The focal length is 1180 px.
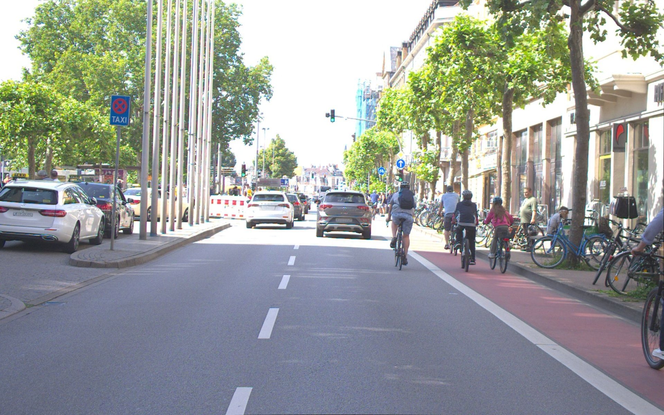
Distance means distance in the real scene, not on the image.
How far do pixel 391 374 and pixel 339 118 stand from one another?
2631 inches

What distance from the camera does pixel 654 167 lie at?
121 ft

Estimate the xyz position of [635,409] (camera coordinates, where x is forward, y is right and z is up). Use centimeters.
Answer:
(887, 229, -153)

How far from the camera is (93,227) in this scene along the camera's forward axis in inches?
1025

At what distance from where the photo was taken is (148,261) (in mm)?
23555

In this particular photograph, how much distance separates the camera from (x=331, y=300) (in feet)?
54.9

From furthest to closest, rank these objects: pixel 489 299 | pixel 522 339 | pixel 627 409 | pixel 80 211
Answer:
pixel 80 211, pixel 489 299, pixel 522 339, pixel 627 409

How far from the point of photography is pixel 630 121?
37.8 meters

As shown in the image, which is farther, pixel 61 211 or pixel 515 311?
pixel 61 211

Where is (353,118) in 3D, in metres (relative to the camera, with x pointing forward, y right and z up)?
(76.75, 1.57, 5.47)

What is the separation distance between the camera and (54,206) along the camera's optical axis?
24.4m

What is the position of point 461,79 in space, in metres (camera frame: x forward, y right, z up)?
(33.65, 3.73, 3.50)

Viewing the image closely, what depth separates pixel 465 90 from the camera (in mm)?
35367

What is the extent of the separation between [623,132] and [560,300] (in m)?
19.8

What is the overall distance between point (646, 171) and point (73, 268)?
2124 centimetres

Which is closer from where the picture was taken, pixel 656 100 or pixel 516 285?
pixel 516 285

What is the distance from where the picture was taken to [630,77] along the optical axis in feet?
115

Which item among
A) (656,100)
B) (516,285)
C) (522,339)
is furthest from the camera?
(656,100)

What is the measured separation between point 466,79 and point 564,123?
15637 millimetres

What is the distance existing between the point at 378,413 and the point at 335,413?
11.9 inches

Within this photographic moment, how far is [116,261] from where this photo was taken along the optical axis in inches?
882

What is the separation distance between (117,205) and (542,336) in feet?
61.4

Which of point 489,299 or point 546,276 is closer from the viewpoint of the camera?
point 489,299
